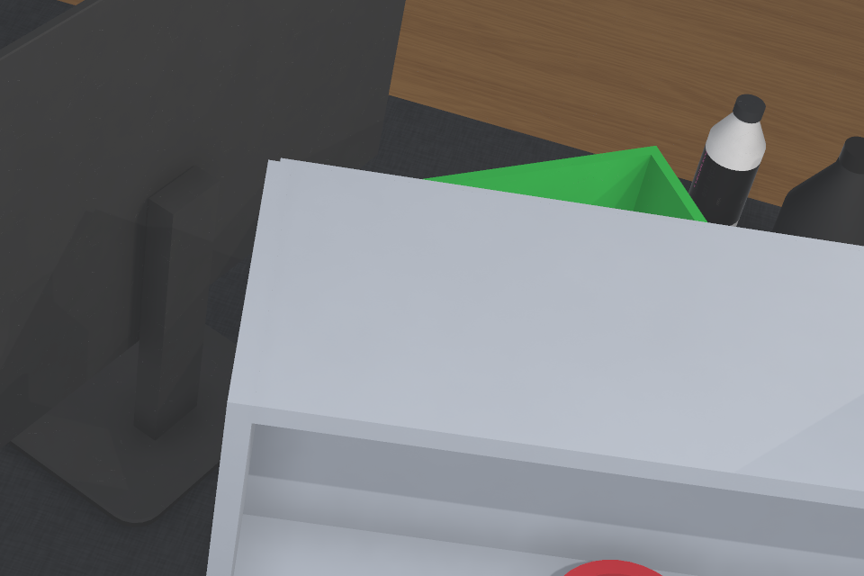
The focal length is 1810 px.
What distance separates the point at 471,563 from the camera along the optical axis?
1.157 m

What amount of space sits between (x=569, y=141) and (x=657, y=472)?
2.358 metres

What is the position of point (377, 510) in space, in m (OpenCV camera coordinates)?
(-0.034, 0.141, 1.148)

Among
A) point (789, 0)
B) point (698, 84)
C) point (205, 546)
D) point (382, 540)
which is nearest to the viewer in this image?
point (382, 540)

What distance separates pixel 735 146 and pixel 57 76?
822 mm

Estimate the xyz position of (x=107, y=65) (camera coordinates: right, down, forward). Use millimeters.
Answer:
(-223, -153, 1249)

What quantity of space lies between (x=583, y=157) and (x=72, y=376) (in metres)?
0.487

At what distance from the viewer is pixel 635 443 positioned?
84.9 centimetres

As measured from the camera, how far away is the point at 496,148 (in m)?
1.938

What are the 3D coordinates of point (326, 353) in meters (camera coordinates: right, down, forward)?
(-0.050, 0.031, 0.858)

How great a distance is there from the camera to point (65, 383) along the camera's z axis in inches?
56.64

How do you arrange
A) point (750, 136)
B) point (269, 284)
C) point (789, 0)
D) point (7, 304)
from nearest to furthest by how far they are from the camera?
1. point (269, 284)
2. point (7, 304)
3. point (750, 136)
4. point (789, 0)

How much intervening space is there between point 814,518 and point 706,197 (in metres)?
0.767

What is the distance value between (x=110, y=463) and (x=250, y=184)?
0.267 meters

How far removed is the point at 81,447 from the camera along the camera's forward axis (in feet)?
5.099

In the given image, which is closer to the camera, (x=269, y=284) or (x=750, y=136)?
(x=269, y=284)

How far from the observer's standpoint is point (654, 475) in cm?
84.9

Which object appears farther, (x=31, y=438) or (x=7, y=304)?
(x=31, y=438)

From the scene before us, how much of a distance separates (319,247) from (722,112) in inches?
97.96

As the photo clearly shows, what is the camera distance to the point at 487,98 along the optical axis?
3.225 meters

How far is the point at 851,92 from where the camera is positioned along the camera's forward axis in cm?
341.3

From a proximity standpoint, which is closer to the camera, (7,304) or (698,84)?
(7,304)

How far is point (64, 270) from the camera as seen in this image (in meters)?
1.345
